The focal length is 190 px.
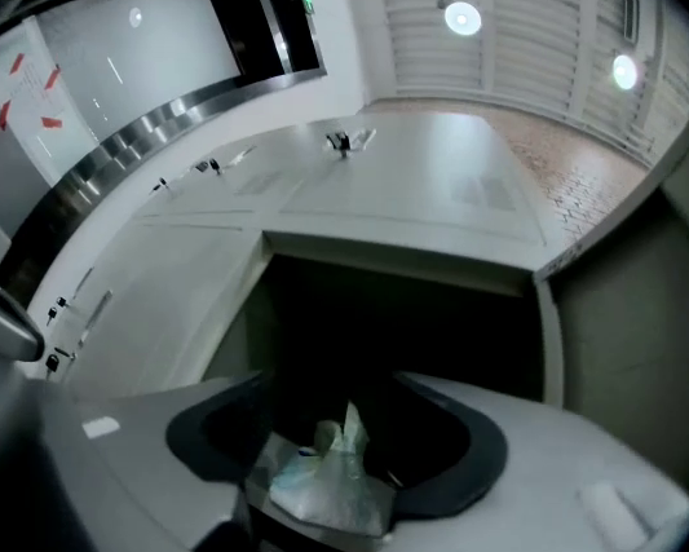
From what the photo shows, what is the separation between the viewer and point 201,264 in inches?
6.85

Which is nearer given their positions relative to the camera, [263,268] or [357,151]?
[263,268]

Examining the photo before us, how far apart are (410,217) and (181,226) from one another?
0.32 metres

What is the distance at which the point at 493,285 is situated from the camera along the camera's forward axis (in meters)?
0.13

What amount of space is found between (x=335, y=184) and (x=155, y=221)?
1.240 feet

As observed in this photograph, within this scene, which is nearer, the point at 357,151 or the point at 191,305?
the point at 191,305

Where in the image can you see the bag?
(331,484)

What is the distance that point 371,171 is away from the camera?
220mm

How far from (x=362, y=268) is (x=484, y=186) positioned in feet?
0.52

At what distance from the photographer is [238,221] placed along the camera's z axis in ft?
0.68

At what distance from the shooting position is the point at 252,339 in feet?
0.63

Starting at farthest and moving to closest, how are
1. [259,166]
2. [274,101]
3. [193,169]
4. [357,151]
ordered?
1. [274,101]
2. [193,169]
3. [259,166]
4. [357,151]

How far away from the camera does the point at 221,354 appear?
153 millimetres

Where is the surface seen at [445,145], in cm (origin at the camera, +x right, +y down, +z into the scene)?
(15.3, -19.5, 24.5)

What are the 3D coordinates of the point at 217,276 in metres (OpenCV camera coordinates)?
(-0.116, 0.000, 0.159)

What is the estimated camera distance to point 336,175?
22.8 centimetres

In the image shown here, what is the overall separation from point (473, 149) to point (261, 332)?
379mm

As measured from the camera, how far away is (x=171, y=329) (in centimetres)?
13.1
